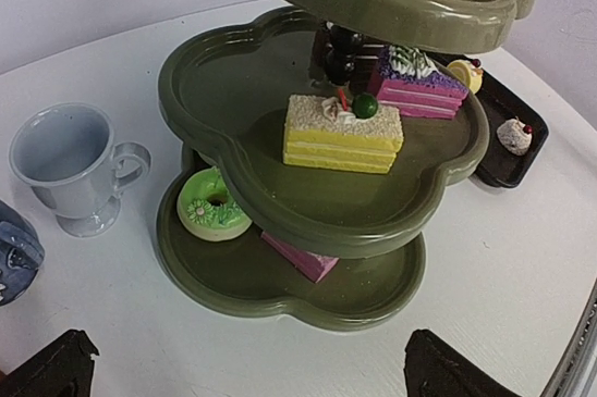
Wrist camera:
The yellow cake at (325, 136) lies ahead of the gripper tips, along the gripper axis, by 12.3 cm.
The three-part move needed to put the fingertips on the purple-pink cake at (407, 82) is 10.6 cm to the right, 4.0 cm up and 17.2 cm forward.
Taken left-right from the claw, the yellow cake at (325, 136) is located 4.0 cm to the right.
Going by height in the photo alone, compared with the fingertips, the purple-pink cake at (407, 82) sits higher.
